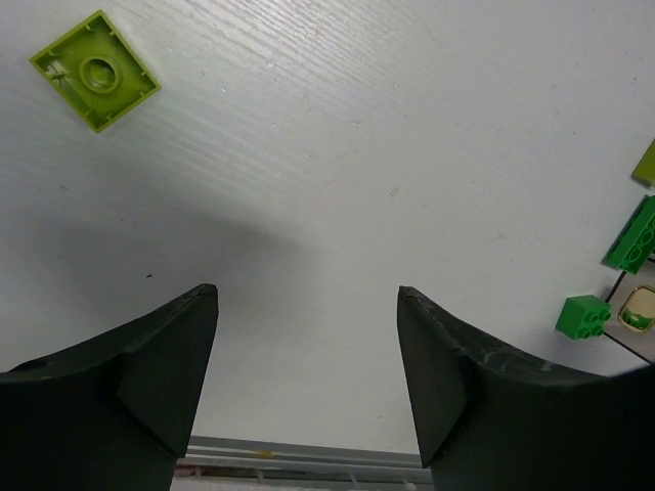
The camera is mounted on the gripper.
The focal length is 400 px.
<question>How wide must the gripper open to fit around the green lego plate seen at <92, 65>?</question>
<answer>Roughly 3.2cm.</answer>
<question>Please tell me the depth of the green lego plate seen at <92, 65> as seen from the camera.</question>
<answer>Roughly 15.3cm.</answer>
